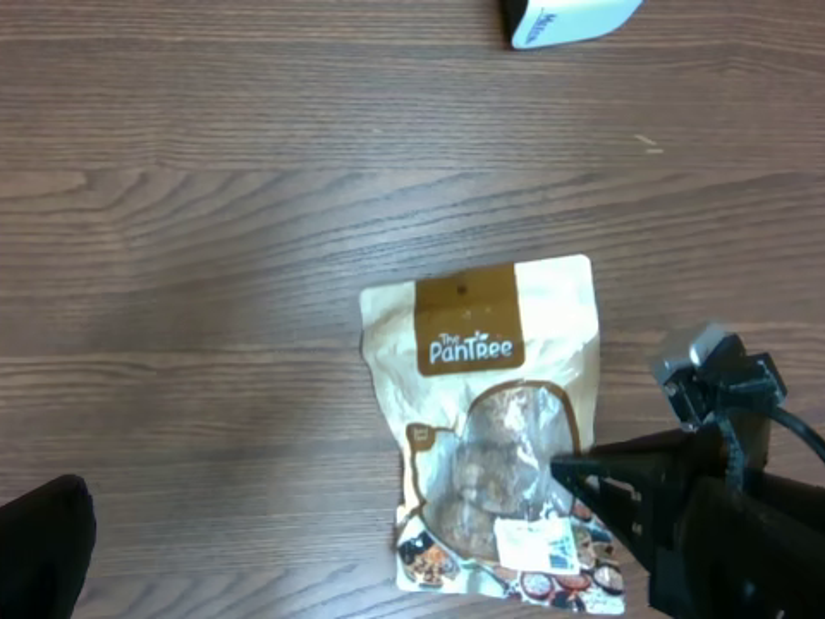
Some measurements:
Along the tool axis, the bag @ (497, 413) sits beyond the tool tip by 23.5 cm.
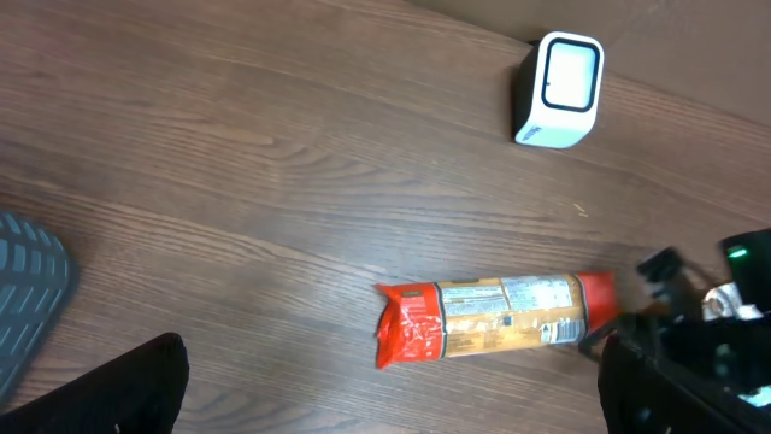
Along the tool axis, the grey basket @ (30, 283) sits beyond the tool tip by 19.3 cm.
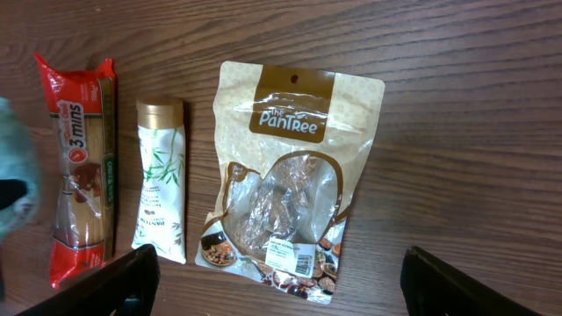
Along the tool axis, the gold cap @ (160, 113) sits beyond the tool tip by 21.3 cm.
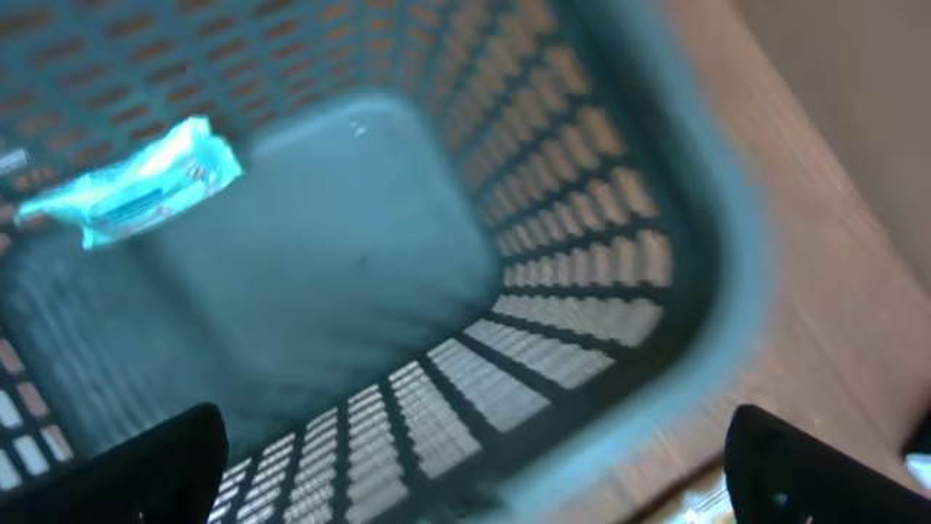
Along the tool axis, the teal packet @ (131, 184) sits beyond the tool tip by 24.5 cm.
